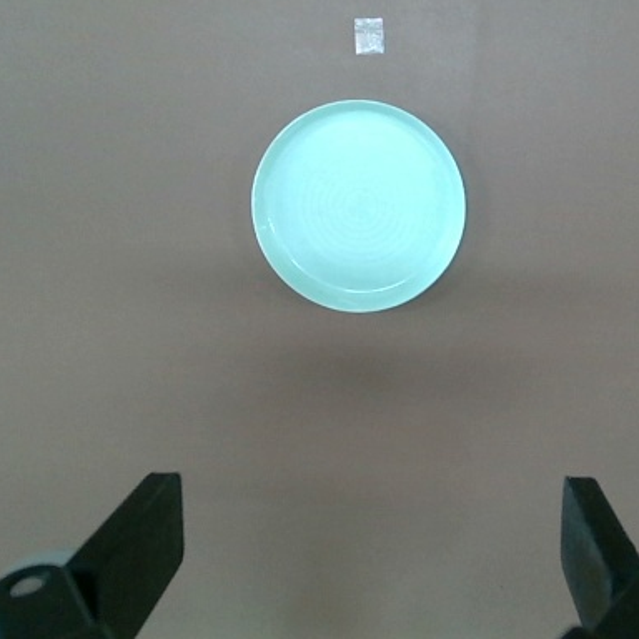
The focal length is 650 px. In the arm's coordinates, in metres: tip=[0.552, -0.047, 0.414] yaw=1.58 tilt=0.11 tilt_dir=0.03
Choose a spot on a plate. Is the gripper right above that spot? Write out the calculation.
Plate: pixel (360, 188)
Where the gripper would land: (401, 225)
Offset right in the image ≈ -0.036 m
Offset up in the image ≈ 0.033 m
Image right, in the arm's axes = (cos(yaw), sin(yaw)) = (cos(1.58), sin(1.58)) = (-0.009, 1.000)
Image up, in the arm's axes = (-sin(yaw), cos(yaw)) = (-1.000, -0.009)
Move = offset right × image right + offset up × image up = -0.036 × (-0.009, 1.000) + 0.033 × (-1.000, -0.009) = (-0.033, -0.036) m
Target = tip + move = (0.552, -0.047) + (-0.033, -0.036) = (0.519, -0.083) m
Distance to move = √((-0.033)² + (-0.036)²) = 0.049 m
Lined up (within 0.02 m)? 0.049 ≥ 0.02, so no
